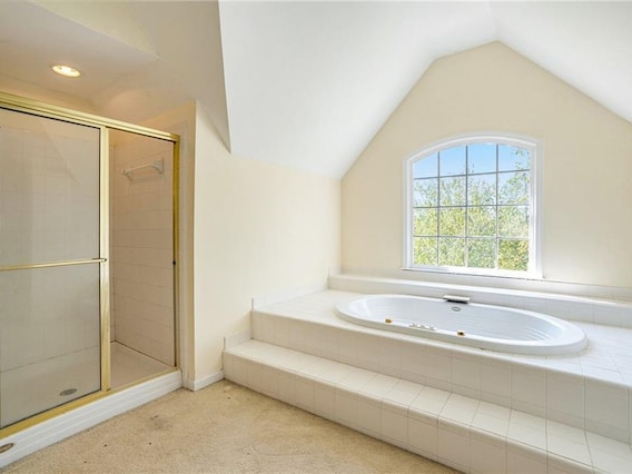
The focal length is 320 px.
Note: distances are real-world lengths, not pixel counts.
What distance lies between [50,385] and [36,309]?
1.75 ft

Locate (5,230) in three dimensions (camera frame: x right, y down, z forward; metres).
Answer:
(-1.79, -0.03, 1.85)

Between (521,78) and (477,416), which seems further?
(521,78)

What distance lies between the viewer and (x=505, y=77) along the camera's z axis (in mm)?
2965

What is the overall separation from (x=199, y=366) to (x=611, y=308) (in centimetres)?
306

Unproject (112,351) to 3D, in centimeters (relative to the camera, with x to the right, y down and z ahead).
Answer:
(-175, 99, 279)

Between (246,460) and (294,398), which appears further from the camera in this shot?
(294,398)

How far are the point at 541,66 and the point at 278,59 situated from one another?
89.7 inches

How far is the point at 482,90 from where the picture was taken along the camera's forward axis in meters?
3.07

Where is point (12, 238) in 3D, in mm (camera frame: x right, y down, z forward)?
(-1830, 11, 1945)

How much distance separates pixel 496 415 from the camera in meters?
1.67

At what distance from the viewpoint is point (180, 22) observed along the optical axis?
1.91 metres

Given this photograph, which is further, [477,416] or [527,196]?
[527,196]

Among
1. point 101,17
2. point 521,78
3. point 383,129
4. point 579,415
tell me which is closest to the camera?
point 579,415

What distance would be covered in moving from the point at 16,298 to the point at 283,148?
2150 mm

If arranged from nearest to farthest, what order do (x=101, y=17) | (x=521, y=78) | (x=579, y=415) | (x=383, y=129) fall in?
(x=579, y=415) < (x=101, y=17) < (x=521, y=78) < (x=383, y=129)

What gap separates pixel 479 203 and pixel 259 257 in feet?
7.28

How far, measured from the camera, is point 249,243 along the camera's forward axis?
8.96 ft

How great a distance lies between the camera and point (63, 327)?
240 cm

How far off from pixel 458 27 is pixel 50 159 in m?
3.40

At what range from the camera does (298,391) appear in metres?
2.12

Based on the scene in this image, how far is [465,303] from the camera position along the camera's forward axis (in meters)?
2.85

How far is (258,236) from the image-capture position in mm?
2815
